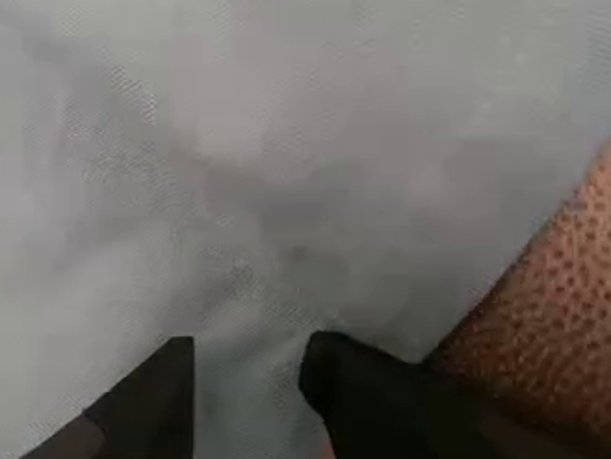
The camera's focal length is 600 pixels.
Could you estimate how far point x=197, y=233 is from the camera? 0.109m.
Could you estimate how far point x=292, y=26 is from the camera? 0.107m.
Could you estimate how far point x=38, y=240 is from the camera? 0.111m.
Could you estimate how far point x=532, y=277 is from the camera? 0.105m.
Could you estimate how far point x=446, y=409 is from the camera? 0.076m.
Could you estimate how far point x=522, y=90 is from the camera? 0.105m.
